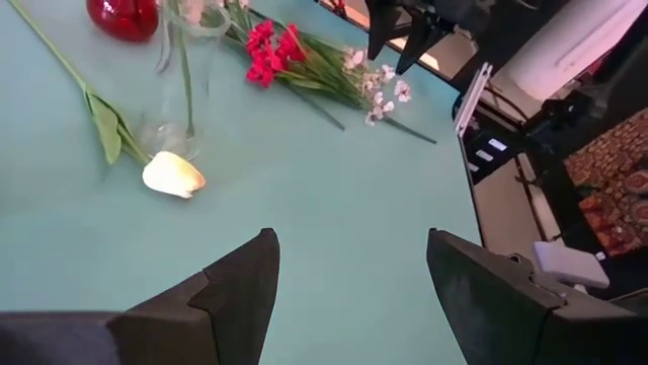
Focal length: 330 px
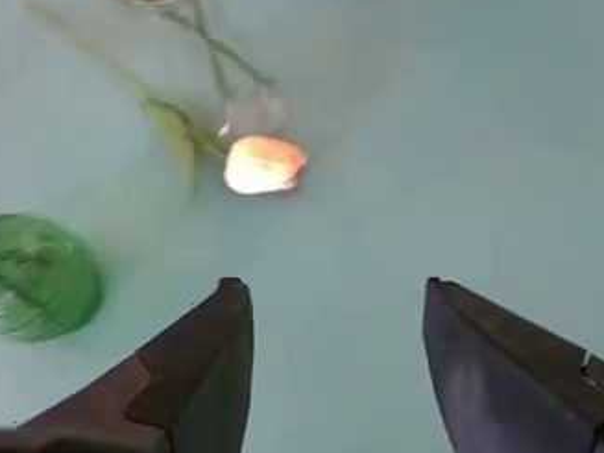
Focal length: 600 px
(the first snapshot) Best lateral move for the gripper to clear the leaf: right.
